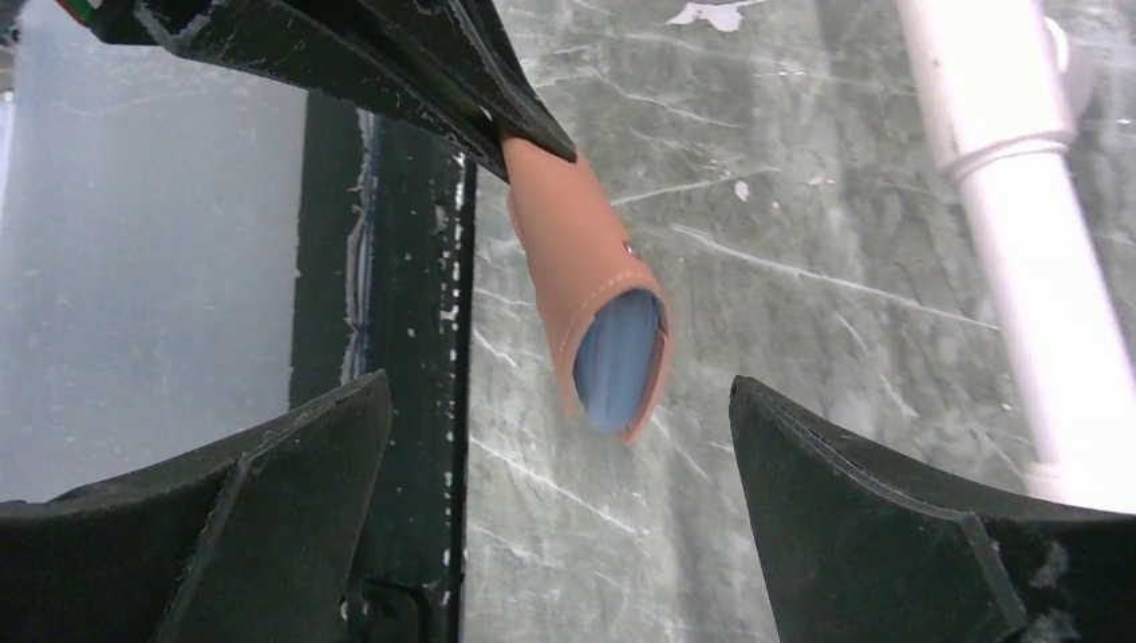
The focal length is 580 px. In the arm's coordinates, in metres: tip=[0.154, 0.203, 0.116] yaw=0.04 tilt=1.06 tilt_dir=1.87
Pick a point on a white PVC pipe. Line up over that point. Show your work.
White PVC pipe: at (983, 54)
Spot straight below the gripper: (596, 392)
Error right in the image ≈ 0.108 m
Error up in the image ≈ 0.093 m
Image right, in the arm's axes = (cos(yaw), sin(yaw)) = (cos(0.04), sin(0.04)) = (0.999, 0.040)
Image up, in the arm's axes = (-sin(yaw), cos(yaw)) = (-0.040, 0.999)
Move = error right · image right + error up · image up = 0.108 · (0.999, 0.040) + 0.093 · (-0.040, 0.999) = (0.104, 0.097) m
New position = tip + move = (0.154, 0.203) + (0.104, 0.097) = (0.258, 0.300) m
Length of the move = √(0.104² + 0.097²) = 0.142 m
Lined up before moving (within 0.02 m)? 0.142 ≥ 0.02, so no
